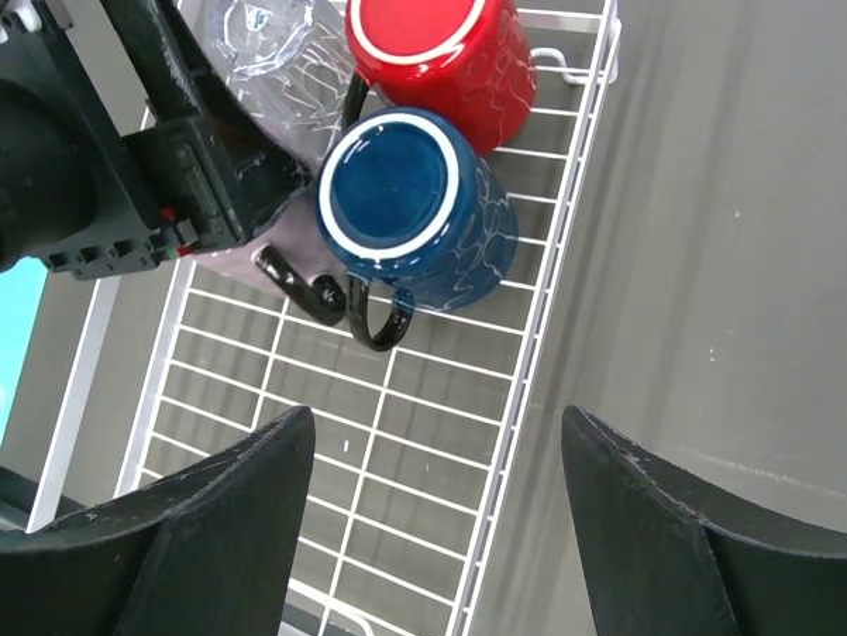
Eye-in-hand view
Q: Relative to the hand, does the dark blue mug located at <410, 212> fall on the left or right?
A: Left
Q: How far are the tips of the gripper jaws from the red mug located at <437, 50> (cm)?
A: 18.9 cm
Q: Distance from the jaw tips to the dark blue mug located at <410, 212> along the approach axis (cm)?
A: 12.6 cm
